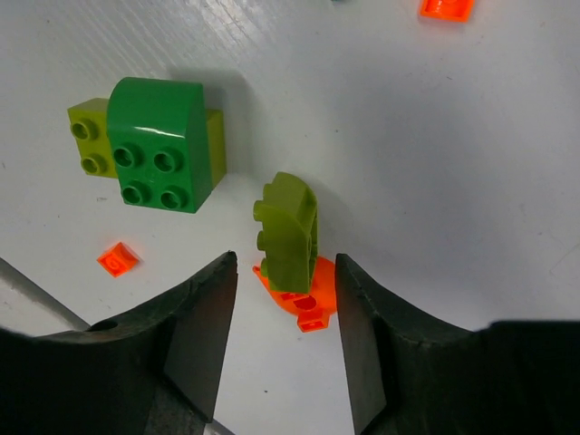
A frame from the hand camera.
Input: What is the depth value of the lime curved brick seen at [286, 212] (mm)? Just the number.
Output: 143
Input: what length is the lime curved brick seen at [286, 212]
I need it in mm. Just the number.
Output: 54
